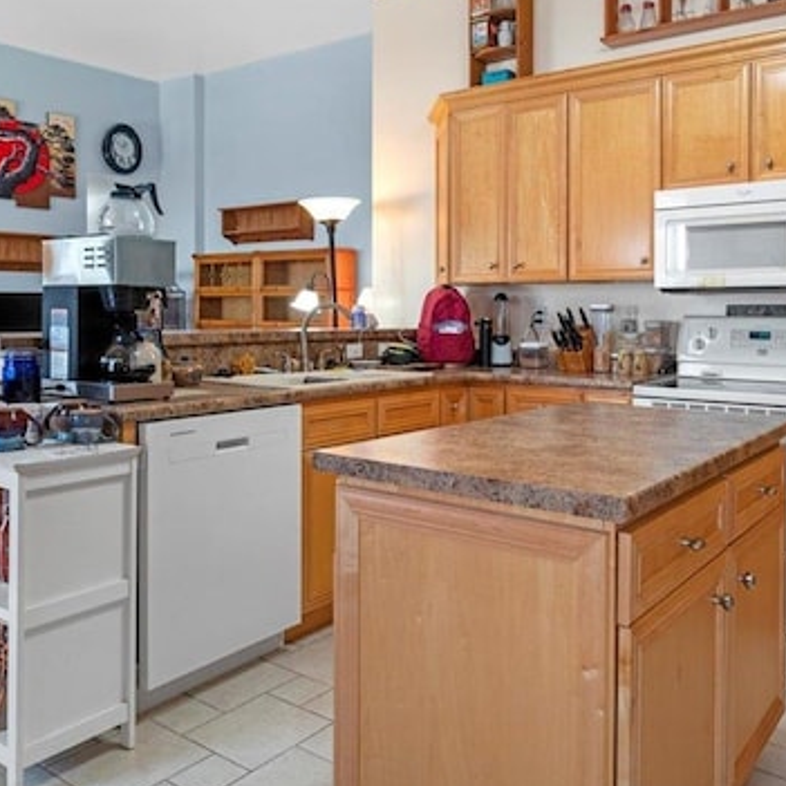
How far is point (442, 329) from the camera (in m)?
3.957
